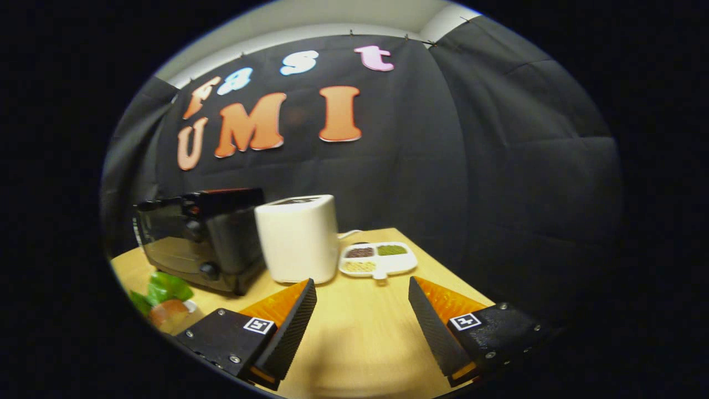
camera to the spot at column 217, row 171 distance pls
(Unit: millimetres)
Answer:
~606 millimetres
camera to the white slot toaster located at column 297, row 238 distance pls
(Unit: millimetres)
Answer:
~261 millimetres
camera to the wooden table located at column 354, row 332 distance pls
(Unit: millimetres)
Answer:
~153 millimetres
camera to the white divided dish located at column 378, row 259 distance pls
(Unit: millimetres)
Answer:
~311 millimetres
camera to the spot at column 270, row 147 distance pls
(Unit: millimetres)
Answer:
~614 millimetres
camera to the spot at column 451, row 324 distance pls
(Unit: millimetres)
Answer:
~63 millimetres
How far is the spot at column 291, row 247 from me, looking through this camera, in millimetres?
Answer:
~262 millimetres
